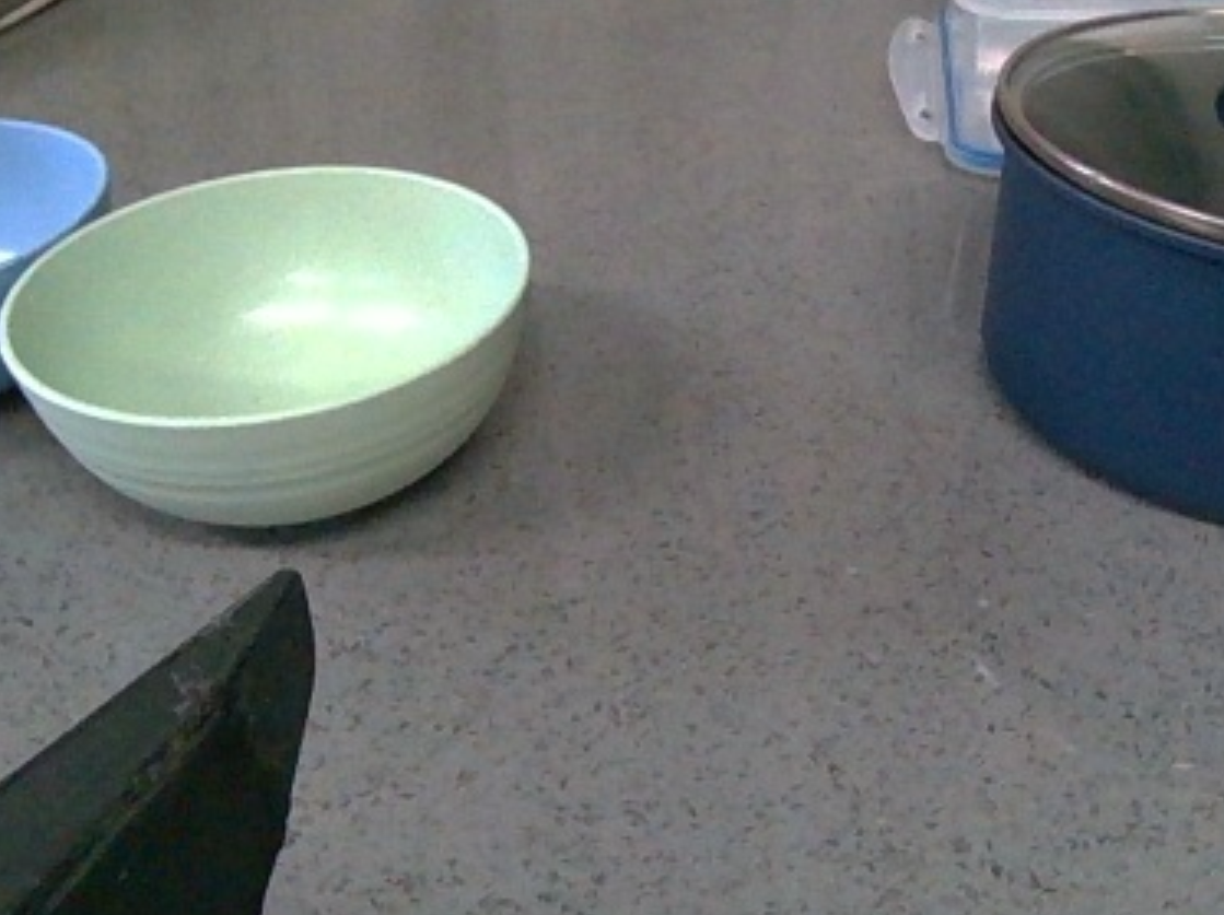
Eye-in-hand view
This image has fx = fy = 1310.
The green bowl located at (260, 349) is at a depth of 16.0 inches.
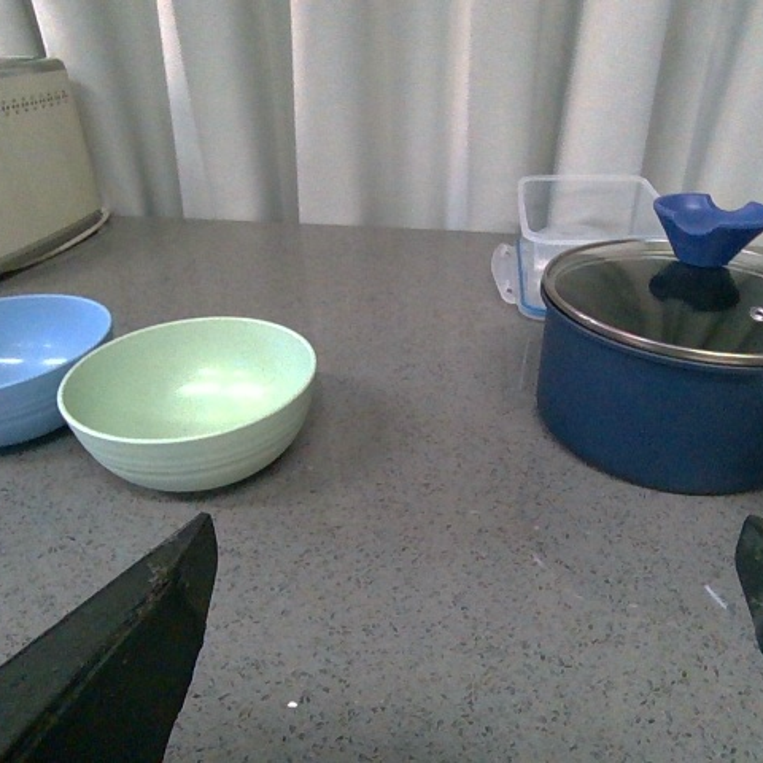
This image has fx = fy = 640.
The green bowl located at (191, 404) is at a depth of 16.0 inches.
